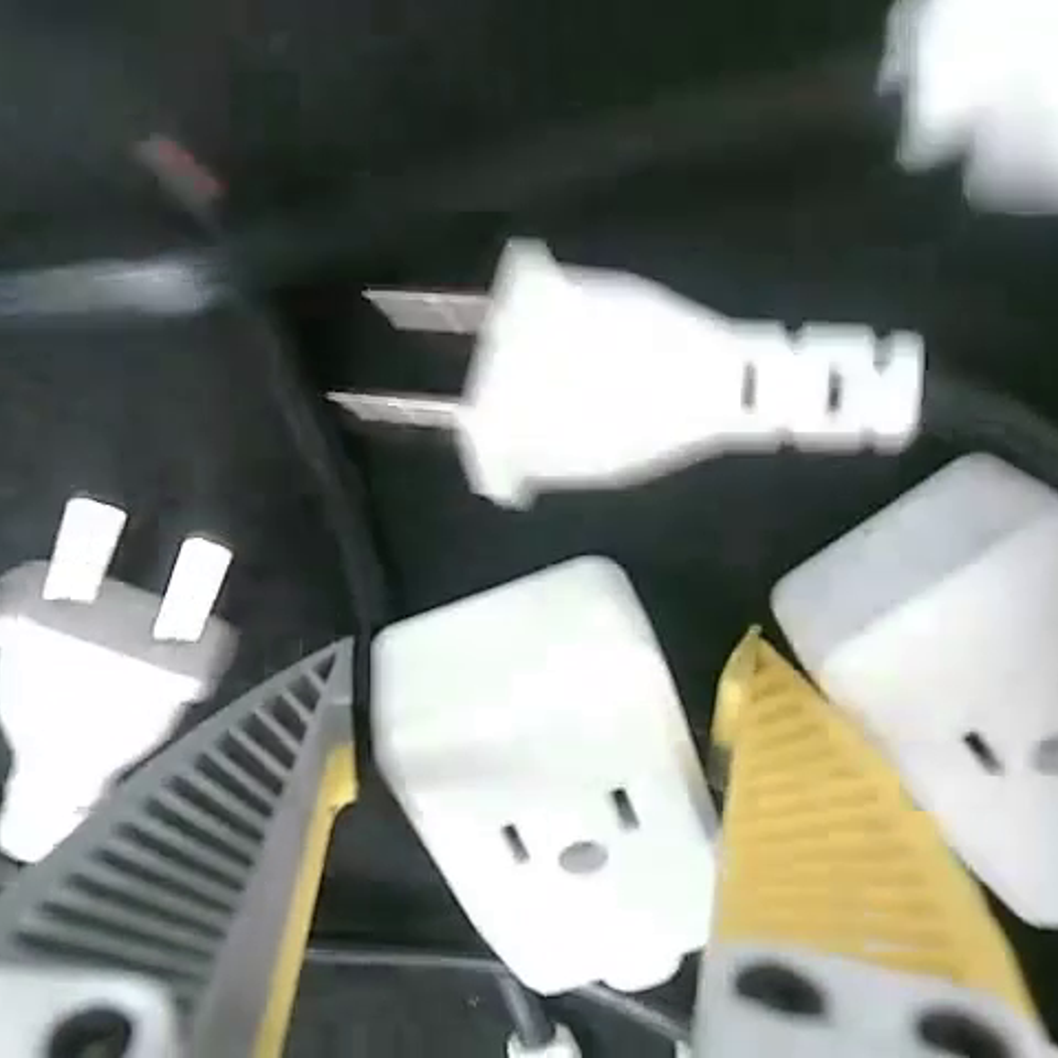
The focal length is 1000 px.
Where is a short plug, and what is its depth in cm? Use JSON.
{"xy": [100, 660], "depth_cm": 11.0}
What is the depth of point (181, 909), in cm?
8.3
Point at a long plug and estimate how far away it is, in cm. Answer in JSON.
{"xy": [664, 393], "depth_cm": 9.4}
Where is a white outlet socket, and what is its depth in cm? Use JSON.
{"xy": [541, 805], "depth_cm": 10.6}
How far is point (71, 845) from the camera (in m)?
0.09
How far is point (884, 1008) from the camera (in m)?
0.07
